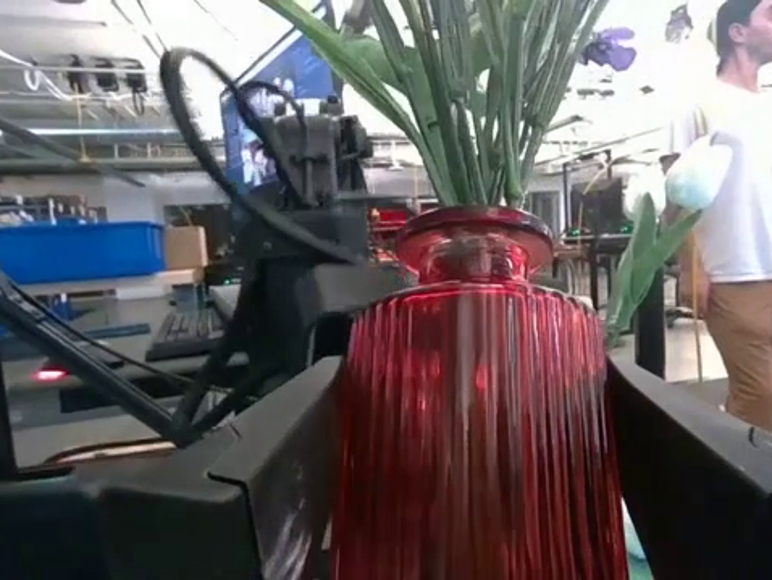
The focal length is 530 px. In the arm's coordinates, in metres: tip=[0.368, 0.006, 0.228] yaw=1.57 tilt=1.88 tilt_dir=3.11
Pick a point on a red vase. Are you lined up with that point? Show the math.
Red vase: at (475, 424)
Where the gripper would land, going straight down: (475, 382)
Error right in the picture ≈ -0.003 m
Error up in the picture ≈ -0.026 m
Picture right, in the arm's axes = (cos(yaw), sin(yaw)) = (cos(1.57), sin(1.57)) = (0.001, 1.000)
Picture up, in the arm's axes = (-sin(yaw), cos(yaw)) = (-1.000, 0.001)
Move = error right × picture right + error up × picture up = -0.003 × (0.001, 1.000) + (-0.026) × (-1.000, 0.001) = (0.026, -0.003) m
Goal = tip + move = (0.368, 0.006) + (0.026, -0.003) = (0.394, 0.003) m
Length of the move = √(0.026² + (-0.003)²) = 0.026 m
Lined up (within 0.02 m)? 0.026 ≥ 0.02, so no
